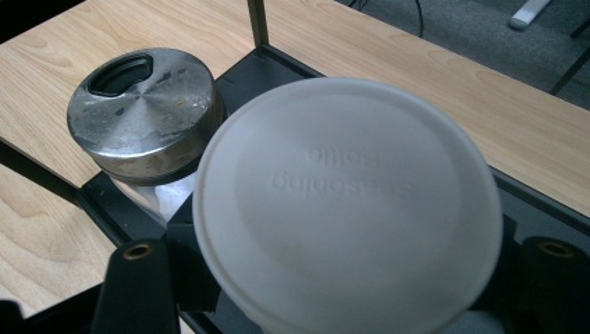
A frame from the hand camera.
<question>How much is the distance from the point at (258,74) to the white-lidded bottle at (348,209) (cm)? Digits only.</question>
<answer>22.0</answer>
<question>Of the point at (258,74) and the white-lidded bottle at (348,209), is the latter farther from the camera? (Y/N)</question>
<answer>N</answer>
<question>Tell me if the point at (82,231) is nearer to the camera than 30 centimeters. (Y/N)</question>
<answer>Y</answer>
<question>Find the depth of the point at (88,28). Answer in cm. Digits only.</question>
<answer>32.4</answer>
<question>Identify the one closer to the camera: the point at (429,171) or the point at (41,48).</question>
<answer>point at (429,171)</answer>
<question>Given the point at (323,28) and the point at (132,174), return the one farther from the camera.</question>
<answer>point at (323,28)</answer>
